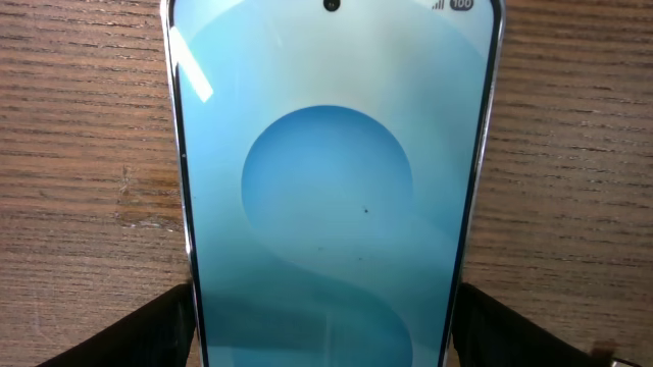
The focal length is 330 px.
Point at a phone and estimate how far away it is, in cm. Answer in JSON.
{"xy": [332, 90], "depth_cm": 7.2}
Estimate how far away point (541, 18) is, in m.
0.080
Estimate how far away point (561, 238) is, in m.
0.097
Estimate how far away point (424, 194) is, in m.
0.080
